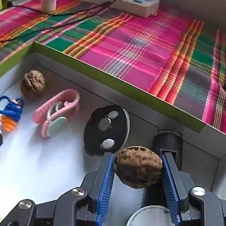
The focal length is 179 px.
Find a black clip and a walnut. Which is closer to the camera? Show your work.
Black clip: pixel (167, 143), depth ≈ 13.8 cm
Walnut: pixel (138, 170), depth ≈ 10.2 cm
Depths: 10.2 < 13.8
Answer: walnut
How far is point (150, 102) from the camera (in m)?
0.154
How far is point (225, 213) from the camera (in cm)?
6.6
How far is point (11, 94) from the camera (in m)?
0.165
